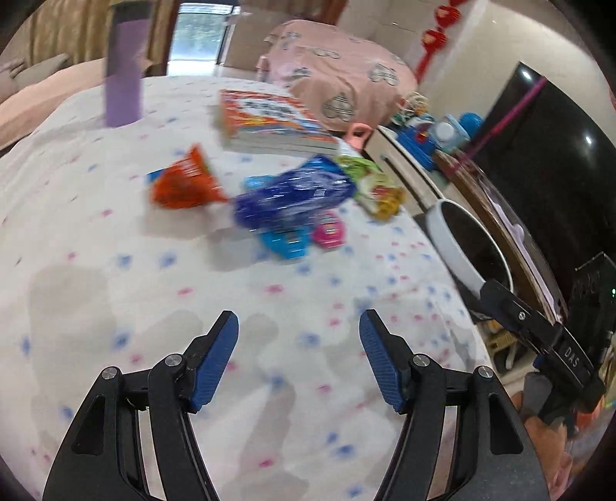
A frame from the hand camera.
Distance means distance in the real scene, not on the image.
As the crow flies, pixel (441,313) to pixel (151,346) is 27.2 centimeters.
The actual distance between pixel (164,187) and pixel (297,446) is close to 21.0 centimeters.
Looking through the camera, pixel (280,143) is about 28.4 centimeters away.
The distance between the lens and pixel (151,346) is 12.0 centimeters.
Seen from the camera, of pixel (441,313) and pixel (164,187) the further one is pixel (441,313).
